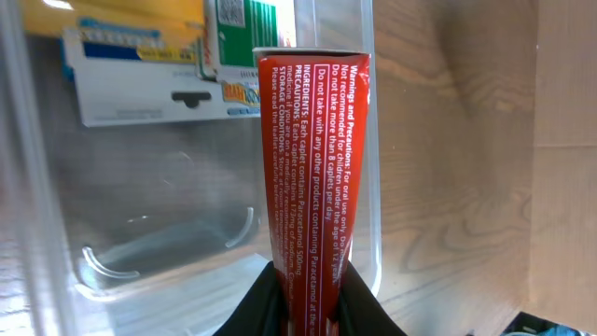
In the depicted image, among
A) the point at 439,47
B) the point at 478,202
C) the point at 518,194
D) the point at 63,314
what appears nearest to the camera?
the point at 63,314

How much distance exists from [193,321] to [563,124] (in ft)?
2.763

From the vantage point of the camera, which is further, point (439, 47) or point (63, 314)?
point (439, 47)

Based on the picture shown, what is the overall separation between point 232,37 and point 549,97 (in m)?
0.818

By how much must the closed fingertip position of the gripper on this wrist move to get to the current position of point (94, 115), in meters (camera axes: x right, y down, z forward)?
(-0.086, -0.056, 0.031)

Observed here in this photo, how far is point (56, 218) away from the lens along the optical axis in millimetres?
146

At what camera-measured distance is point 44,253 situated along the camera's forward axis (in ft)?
0.473

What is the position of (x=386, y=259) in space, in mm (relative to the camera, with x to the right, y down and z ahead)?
(94, 100, 333)

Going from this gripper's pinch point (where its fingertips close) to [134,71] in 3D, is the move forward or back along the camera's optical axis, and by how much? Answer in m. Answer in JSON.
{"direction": "forward", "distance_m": 0.039}

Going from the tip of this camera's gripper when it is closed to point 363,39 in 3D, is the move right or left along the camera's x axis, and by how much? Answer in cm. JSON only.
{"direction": "right", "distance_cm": 6.0}

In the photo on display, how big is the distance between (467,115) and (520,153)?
291 millimetres

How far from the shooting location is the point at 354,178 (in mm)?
65

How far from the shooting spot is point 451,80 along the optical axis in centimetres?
41.5

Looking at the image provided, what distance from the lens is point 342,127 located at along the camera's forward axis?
6.1 cm

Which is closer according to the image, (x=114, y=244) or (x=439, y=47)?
(x=114, y=244)

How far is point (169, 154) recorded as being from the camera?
0.588 ft

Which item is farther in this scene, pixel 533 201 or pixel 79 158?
pixel 533 201

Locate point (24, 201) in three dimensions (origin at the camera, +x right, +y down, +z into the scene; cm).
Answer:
(-12.8, 1.5, 13.9)

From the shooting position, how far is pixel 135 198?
169 millimetres

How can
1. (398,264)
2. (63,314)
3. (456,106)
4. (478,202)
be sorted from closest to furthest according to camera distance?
1. (63,314)
2. (398,264)
3. (456,106)
4. (478,202)

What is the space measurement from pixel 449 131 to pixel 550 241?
0.518m

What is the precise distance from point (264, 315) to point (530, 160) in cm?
82.8

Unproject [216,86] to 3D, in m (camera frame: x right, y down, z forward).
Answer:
(-0.044, -0.043, 0.158)

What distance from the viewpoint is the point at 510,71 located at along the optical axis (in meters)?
0.579

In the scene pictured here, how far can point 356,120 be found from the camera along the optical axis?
0.061 m

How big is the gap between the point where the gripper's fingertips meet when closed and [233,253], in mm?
126

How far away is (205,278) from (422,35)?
35.0 centimetres
